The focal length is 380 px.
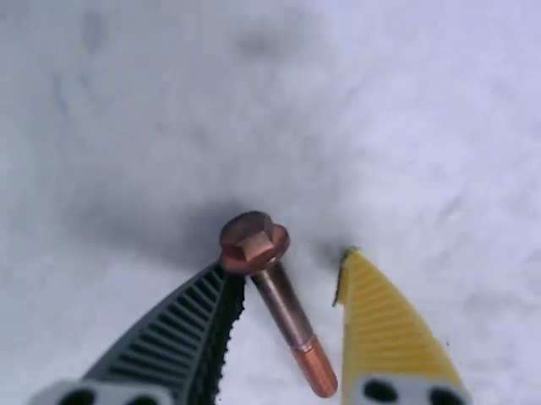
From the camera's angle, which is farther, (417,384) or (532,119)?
(532,119)

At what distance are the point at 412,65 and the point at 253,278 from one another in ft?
0.252

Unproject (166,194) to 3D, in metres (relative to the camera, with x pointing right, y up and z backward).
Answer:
(-0.030, 0.003, -0.108)

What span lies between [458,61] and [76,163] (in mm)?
112

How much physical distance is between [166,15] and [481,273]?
0.134m

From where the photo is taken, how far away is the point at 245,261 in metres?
0.101

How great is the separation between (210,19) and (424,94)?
6.5cm

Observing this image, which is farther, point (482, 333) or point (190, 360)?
point (482, 333)

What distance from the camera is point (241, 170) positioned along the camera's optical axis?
4.35 inches

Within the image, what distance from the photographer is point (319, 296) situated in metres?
0.129

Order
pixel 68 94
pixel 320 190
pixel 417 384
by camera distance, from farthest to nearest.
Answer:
pixel 320 190 > pixel 68 94 > pixel 417 384

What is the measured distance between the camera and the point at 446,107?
117 millimetres

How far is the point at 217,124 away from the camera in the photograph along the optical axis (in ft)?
0.344

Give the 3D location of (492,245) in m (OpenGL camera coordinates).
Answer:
(0.079, -0.015, -0.137)

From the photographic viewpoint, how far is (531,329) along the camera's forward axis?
6.10 inches

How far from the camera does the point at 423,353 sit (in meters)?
0.082

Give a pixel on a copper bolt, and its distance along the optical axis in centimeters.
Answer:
[275,291], 11.2 centimeters

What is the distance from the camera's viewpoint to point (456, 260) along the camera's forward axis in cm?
13.6
